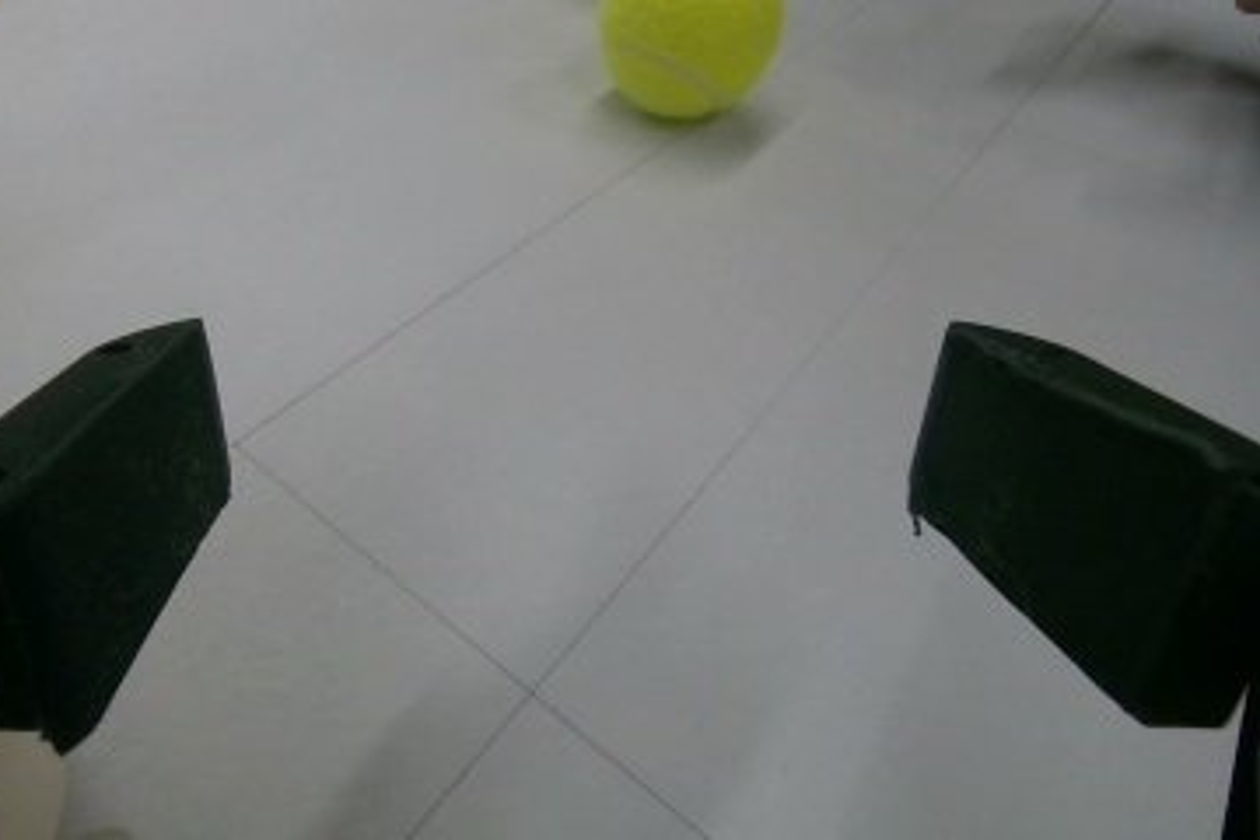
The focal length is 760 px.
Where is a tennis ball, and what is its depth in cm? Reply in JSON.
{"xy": [687, 47], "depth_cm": 25.6}
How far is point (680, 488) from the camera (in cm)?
17.6
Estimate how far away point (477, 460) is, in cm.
17.9
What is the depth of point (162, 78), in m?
0.302
